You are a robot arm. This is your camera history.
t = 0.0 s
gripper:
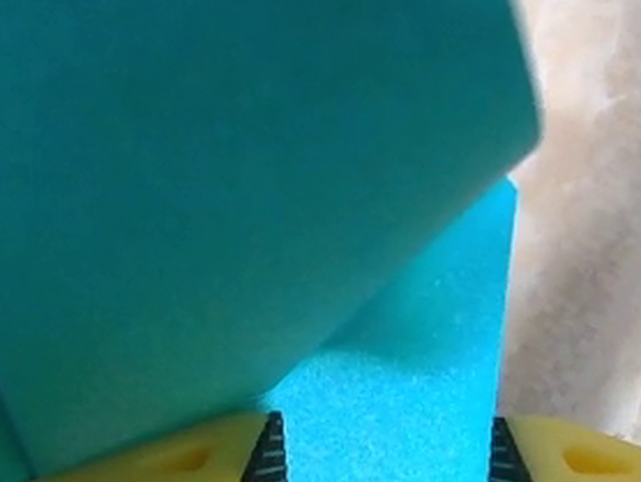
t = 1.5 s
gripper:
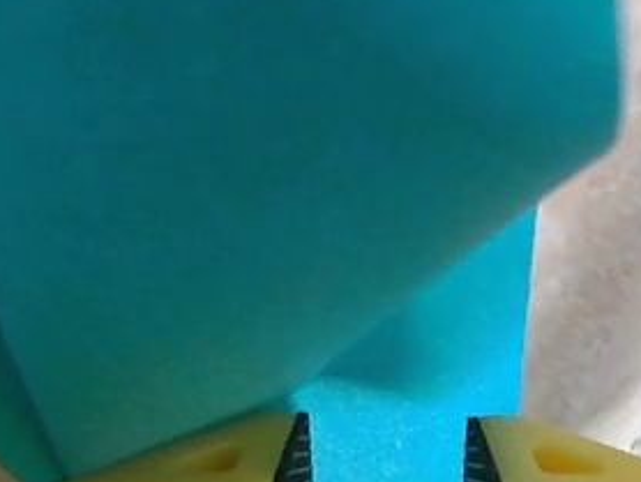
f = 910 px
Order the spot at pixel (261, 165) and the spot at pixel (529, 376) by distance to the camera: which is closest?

It looks like the spot at pixel (261, 165) is nearer.

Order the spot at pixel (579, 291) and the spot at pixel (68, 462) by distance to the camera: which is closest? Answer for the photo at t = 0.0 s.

That's the spot at pixel (68, 462).

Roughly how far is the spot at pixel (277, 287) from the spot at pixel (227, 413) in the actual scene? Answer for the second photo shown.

Straight line: 1.4 centimeters.

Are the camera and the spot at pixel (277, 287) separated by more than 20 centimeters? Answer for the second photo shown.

no

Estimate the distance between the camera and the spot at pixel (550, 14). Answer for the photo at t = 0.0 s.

Around 11.2 centimeters.

